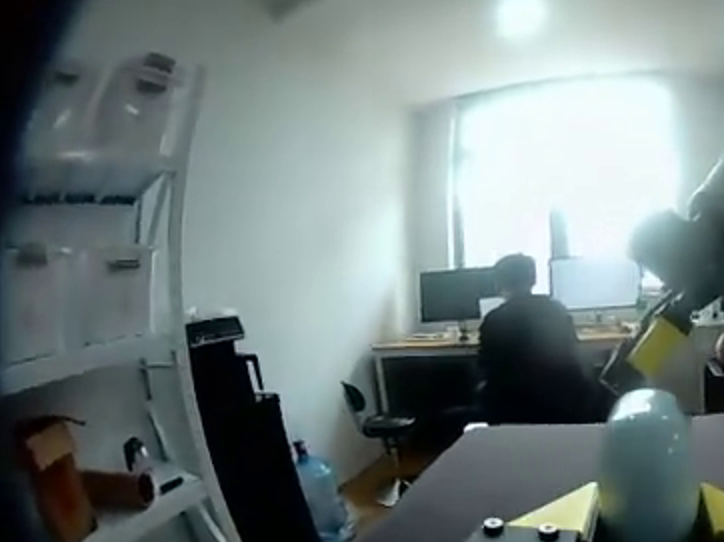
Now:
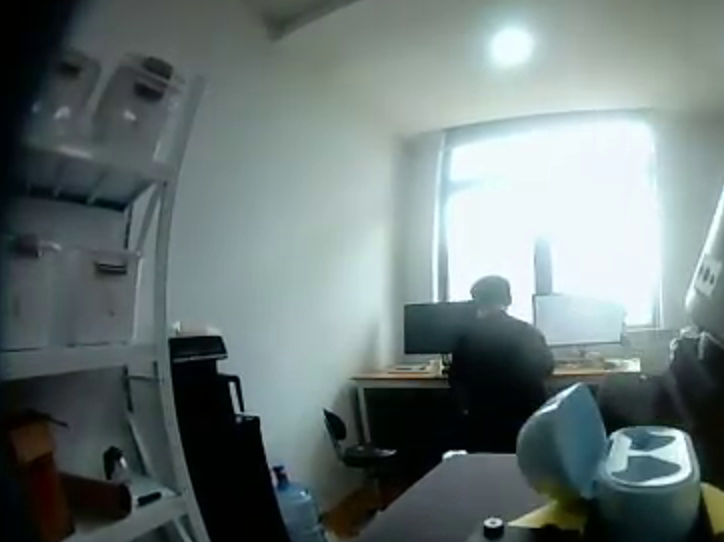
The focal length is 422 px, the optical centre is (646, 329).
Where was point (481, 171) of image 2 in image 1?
[494, 136]
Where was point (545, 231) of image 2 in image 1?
[560, 193]
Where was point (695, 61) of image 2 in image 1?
[709, 24]
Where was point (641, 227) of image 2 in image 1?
[656, 189]
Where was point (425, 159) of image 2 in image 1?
[436, 126]
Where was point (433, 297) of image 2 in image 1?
[448, 263]
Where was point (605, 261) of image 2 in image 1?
[620, 224]
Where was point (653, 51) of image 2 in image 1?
[666, 14]
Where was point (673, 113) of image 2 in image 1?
[688, 74]
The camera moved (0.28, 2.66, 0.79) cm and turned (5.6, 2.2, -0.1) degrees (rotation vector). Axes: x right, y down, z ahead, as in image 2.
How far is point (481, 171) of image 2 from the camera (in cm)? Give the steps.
Match in image 1: (494, 136)
Lens distortion: too large to triangulate
Estimated depth ~ 277.6 cm
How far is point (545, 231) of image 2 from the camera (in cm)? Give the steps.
Match in image 1: (560, 193)
Lens distortion: small
Without the rotation = (560, 193) rotated by (-5.6, -2.2, 0.1) degrees = (546, 236)
Disparity in y = 236 - 231 = 5 px, too small to triangulate
Estimated depth ~ 283.1 cm
